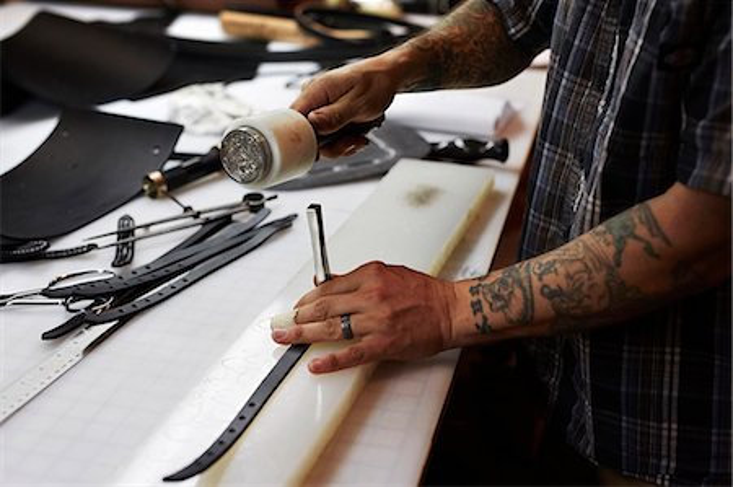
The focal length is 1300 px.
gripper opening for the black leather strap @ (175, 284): 0.02 m.
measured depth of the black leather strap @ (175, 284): 1.25 m.
